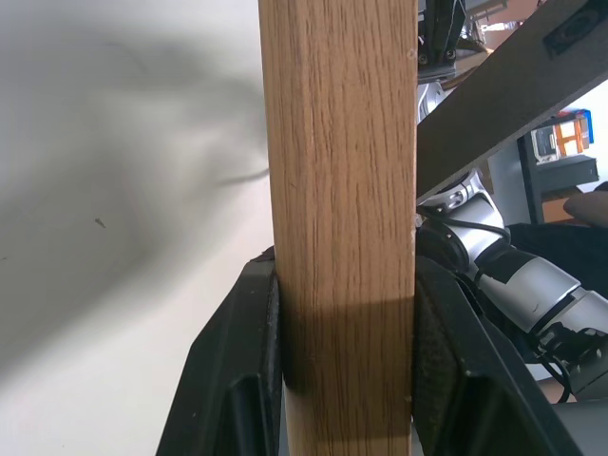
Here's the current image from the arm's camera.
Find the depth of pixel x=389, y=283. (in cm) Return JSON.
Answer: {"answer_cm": 7.3}
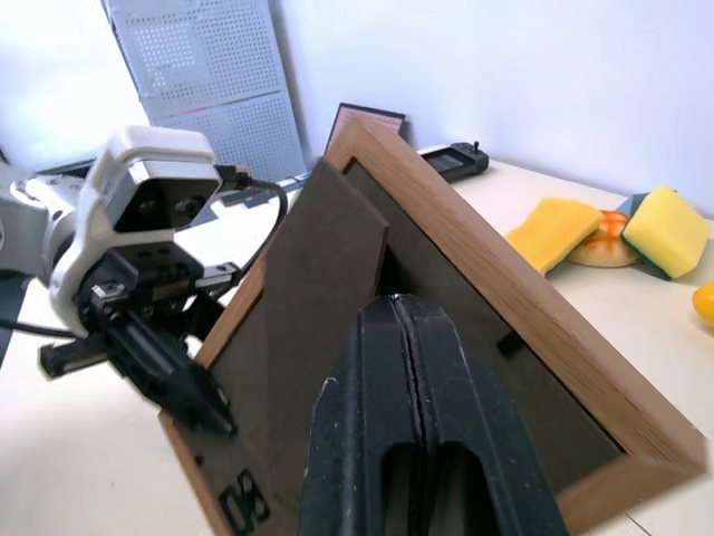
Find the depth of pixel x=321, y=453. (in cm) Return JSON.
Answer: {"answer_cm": 6.0}
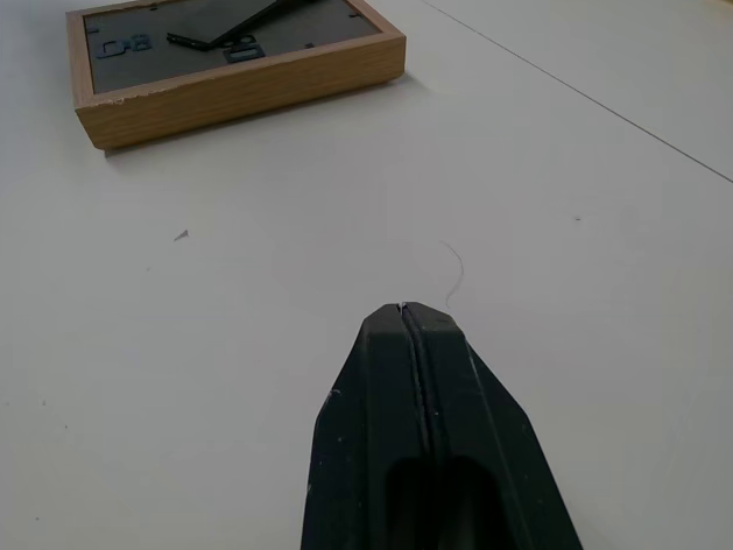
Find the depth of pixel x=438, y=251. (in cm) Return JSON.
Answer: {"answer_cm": 16.3}
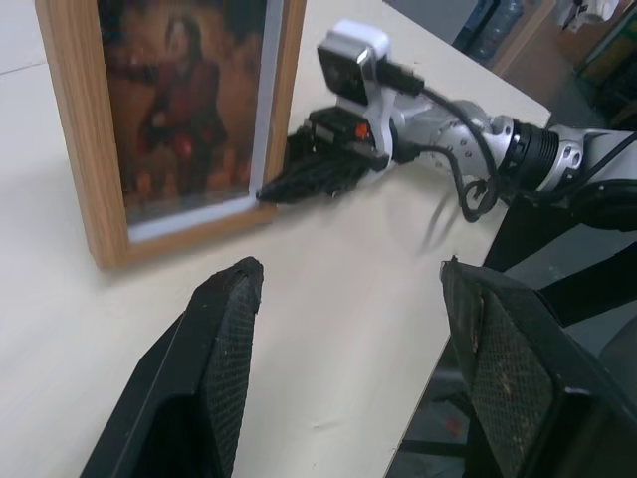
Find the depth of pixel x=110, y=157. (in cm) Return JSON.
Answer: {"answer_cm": 18.6}
